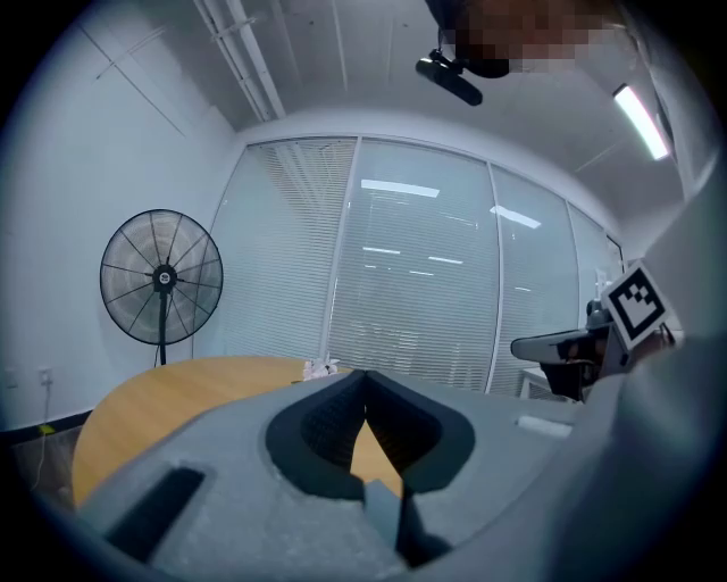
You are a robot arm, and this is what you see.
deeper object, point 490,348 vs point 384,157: point 384,157
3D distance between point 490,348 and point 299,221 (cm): 151.5
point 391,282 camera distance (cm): 100.6
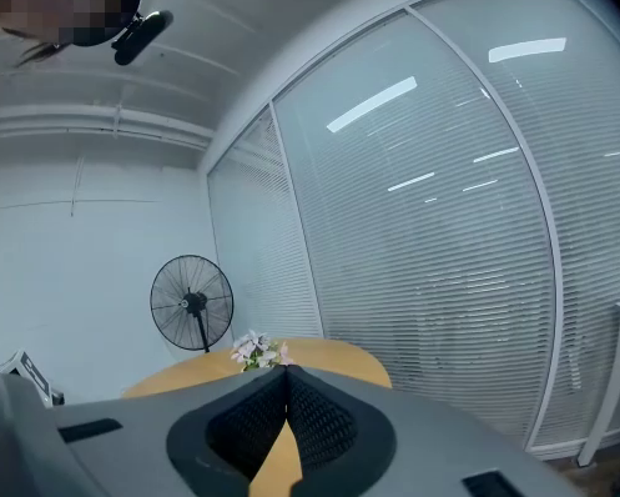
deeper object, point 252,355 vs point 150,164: point 150,164
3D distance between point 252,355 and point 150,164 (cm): 230.1
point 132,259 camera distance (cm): 126.7
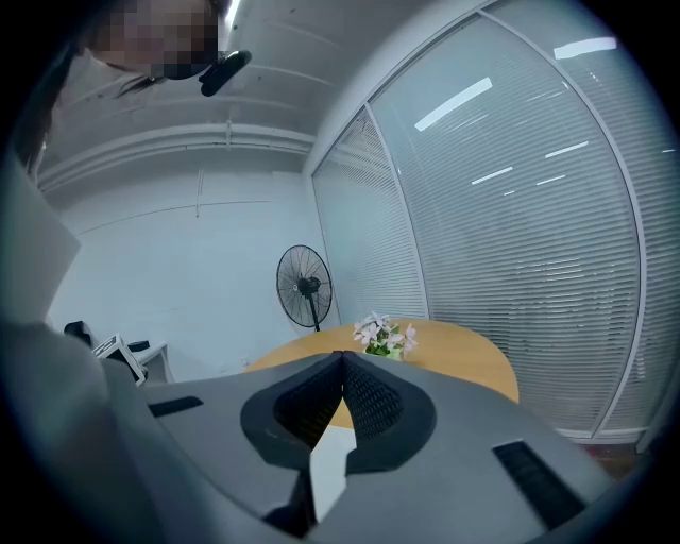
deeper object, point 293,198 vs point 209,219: point 293,198
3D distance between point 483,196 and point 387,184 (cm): 60.1
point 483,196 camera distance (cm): 54.4
